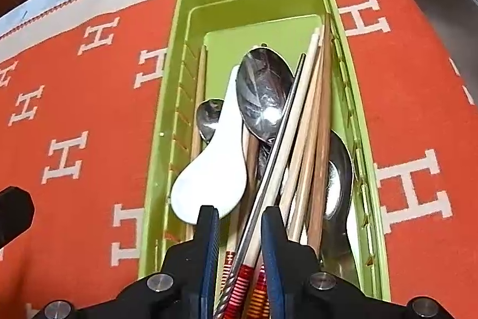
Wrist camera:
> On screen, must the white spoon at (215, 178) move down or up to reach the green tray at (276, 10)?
up
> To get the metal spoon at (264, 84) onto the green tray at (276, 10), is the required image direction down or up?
up
